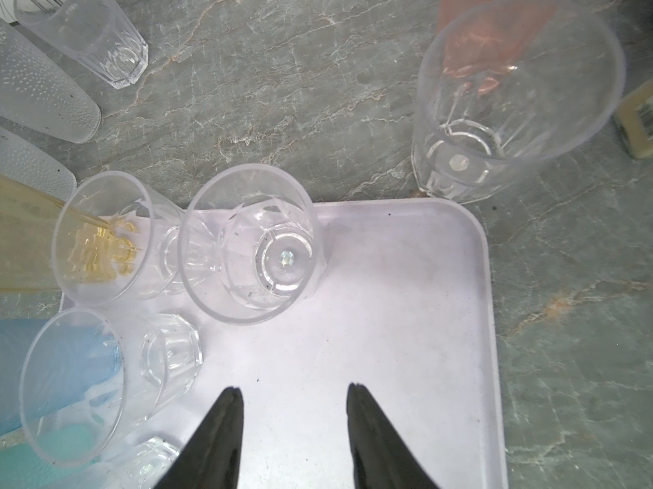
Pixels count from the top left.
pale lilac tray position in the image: 398,317
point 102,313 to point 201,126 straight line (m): 0.197
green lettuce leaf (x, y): Not in view
